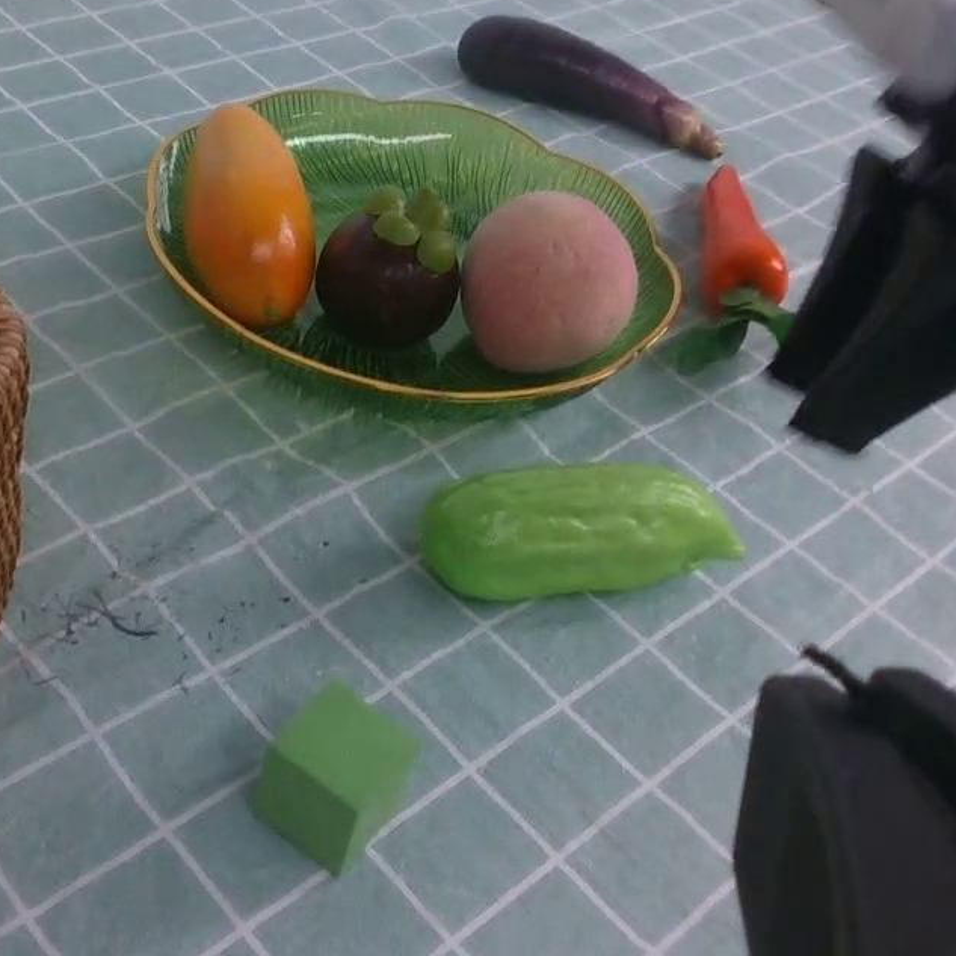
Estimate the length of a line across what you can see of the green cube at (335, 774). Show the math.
Real size ≈ 5.0 cm
Opposite edges: (287, 838), (382, 713)
Apparent size = √((382 − 287)² + (838 − 713)²) = 157 px
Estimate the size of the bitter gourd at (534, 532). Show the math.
Real size ≈ 12.0 cm
Opposite edges: (420, 543), (724, 514)
Apparent size = √((724 − 420)² + (543 − 514)²) = 305 px
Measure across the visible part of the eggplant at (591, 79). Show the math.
Real size ≈ 15.6 cm
Opposite edges: (461, 38), (699, 114)
Apparent size = √((699 − 461)² + (114 − 38)²) = 250 px
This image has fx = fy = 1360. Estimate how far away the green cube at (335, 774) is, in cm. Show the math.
Depth = focal length × real size ÷ apparent size = 1360 × 5.0 ÷ 157 = 43.3 cm
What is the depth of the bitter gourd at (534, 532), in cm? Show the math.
Depth = focal length × real size ÷ apparent size = 1360 × 12.0 ÷ 305 = 53.5 cm
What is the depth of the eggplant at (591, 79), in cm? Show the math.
Depth = focal length × real size ÷ apparent size = 1360 × 15.6 ÷ 250 = 84.9 cm
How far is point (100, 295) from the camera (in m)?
0.651
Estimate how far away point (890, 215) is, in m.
0.383
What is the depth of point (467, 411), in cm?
59.4
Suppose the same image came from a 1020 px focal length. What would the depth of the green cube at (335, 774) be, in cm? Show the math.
Depth = focal length × real size ÷ apparent size = 1020 × 5.0 ÷ 157 = 32.5 cm
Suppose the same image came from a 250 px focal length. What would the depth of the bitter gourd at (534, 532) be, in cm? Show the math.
Depth = focal length × real size ÷ apparent size = 250 × 12.0 ÷ 305 = 9.8 cm
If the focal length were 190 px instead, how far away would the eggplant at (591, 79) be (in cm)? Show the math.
Depth = focal length × real size ÷ apparent size = 190 × 15.6 ÷ 250 = 11.9 cm
